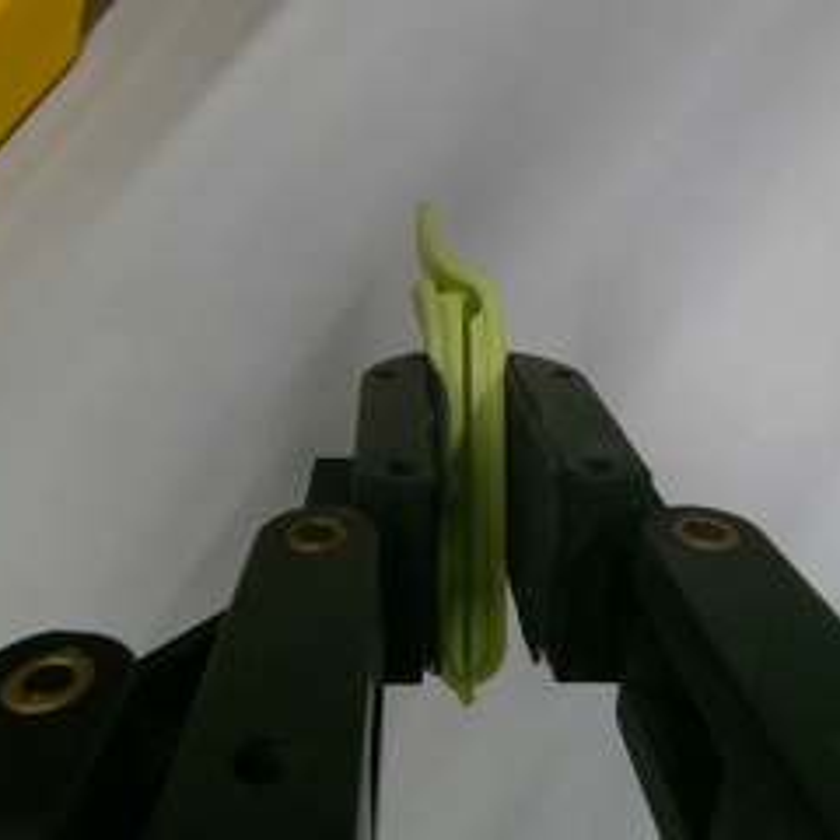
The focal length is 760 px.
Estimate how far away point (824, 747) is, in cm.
4.8
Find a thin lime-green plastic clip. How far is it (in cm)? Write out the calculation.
Pixel: (460, 313)
Opposite edges: (455, 265), (486, 677)
Size in pixels = √((486 - 455)² + (677 - 265)²) = 413 px
Actual size ≈ 5.4 cm
Depth = focal length × actual size / size in pixels = 760 × 5.4 / 413 = 9.9 cm
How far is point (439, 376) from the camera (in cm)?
9.5
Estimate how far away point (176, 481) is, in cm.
15.3
